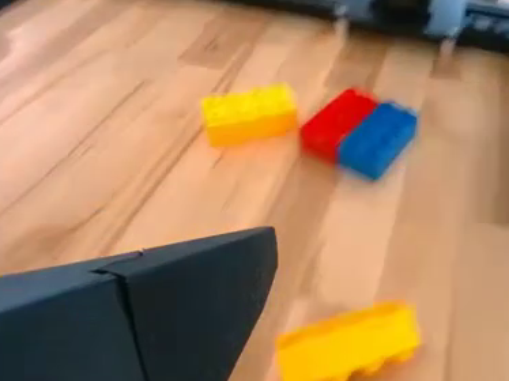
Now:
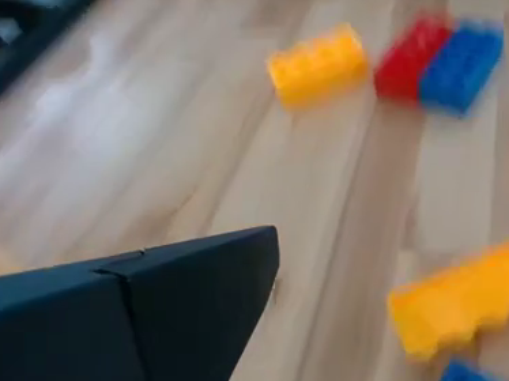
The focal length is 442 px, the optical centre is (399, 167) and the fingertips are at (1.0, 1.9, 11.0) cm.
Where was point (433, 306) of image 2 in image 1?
[316, 351]
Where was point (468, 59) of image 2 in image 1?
[387, 133]
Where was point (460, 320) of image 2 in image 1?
[338, 365]
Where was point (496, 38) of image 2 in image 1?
[412, 118]
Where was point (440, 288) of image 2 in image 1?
[325, 335]
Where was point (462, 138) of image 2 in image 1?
[368, 203]
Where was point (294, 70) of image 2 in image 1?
[226, 113]
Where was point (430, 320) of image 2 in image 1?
[312, 363]
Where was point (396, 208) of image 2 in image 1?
[298, 259]
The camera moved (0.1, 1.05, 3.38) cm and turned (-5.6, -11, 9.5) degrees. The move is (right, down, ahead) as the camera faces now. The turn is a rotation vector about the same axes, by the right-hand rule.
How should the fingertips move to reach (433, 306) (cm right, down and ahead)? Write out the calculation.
Same point in image 1: (316, 351)
Lens distortion: small
Without the rotation = (316, 351) rotated by (5.6, 11, -9.5) degrees = (429, 304)
Disparity in x = 429 - 433 = -4 px, too small to triangulate
Estimated depth ≈ 17.9 cm
Right of the camera = (x - centre x) · depth / focal length = (433 - 399) · 17.9 / 442 = 1.4 cm
Down from the camera = (y - centre y) · depth / focal length = (306 - 167) · 17.9 / 442 = 5.6 cm
Offset = (right, down, depth) - fingertips = (1.4, 5.6, 17.9) - (1.0, 1.9, 11.0) = (0.4, 3.7, 6.9) cm
Is that point where the fingertips would close? no
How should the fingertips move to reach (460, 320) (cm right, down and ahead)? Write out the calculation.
Same point in image 1: (338, 365)
Lens distortion: small
Without the rotation = (338, 365) rotated by (5.6, 11, -9.5) degrees = (452, 315)
Disparity in x = 452 - 460 = -8 px, too small to triangulate
Estimated depth ≈ 17.6 cm
Right of the camera = (x - centre x) · depth / focal length = (460 - 399) · 17.6 / 442 = 2.4 cm
Down from the camera = (y - centre y) · depth / focal length = (320 - 167) · 17.6 / 442 = 6.1 cm
Offset = (right, down, depth) - fingertips = (2.4, 6.1, 17.6) - (1.0, 1.9, 11.0) = (1.4, 4.2, 6.6) cm
Is that point where the fingertips would close? no
